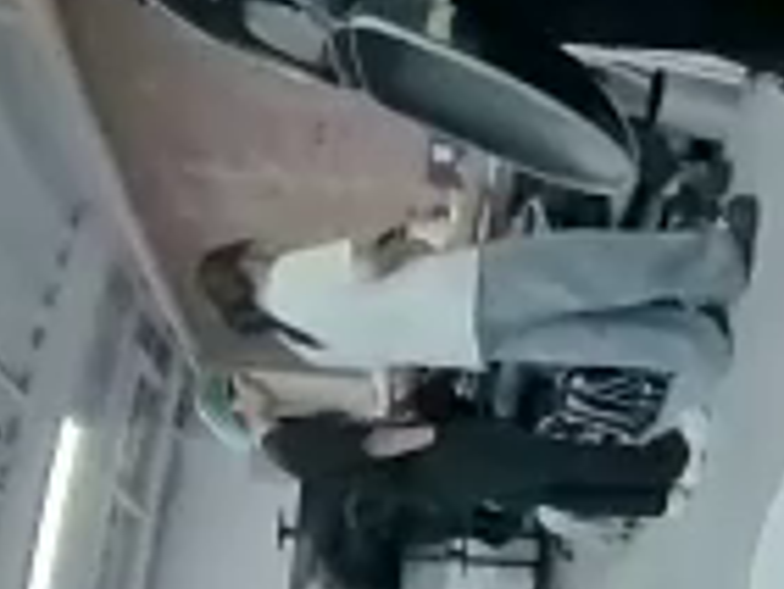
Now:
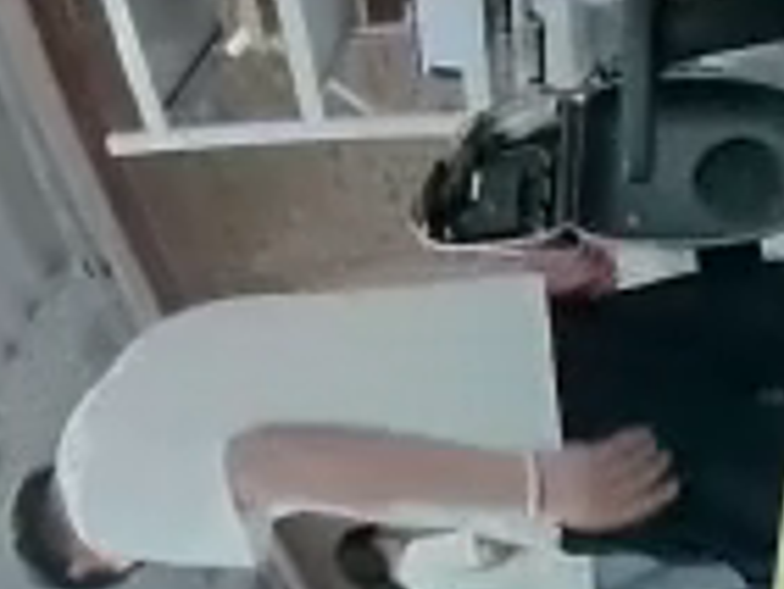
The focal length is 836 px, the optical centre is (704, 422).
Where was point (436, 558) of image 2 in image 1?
[309, 274]
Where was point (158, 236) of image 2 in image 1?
out of view
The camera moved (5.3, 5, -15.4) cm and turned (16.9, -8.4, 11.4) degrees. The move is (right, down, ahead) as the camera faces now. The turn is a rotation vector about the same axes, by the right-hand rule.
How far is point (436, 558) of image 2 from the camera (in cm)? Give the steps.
Same point in image 1: (309, 274)
Lens distortion: too large to triangulate
Depth ≈ 219.1 cm
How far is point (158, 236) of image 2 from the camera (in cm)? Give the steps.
Same point in image 1: out of view, so can't triangulate
Depth ≈ 272.4 cm
